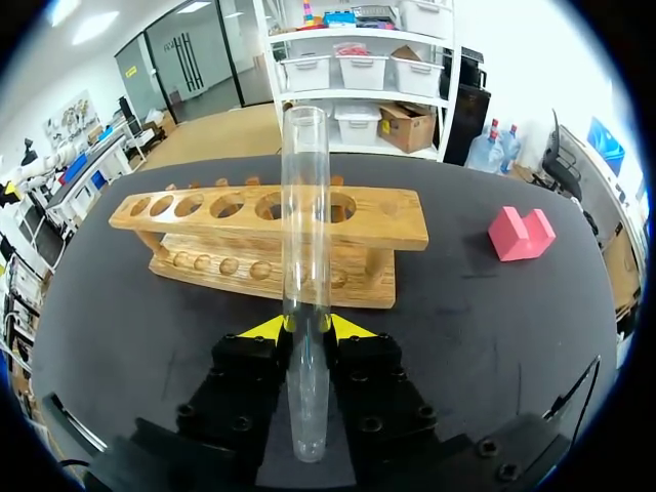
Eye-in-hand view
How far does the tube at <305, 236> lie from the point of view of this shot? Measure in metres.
0.089 metres
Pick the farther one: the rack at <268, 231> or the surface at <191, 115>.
the surface at <191, 115>
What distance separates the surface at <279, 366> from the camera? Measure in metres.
0.073 metres
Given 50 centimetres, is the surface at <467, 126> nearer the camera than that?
no
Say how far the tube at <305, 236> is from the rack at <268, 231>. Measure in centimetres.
2.1 centimetres
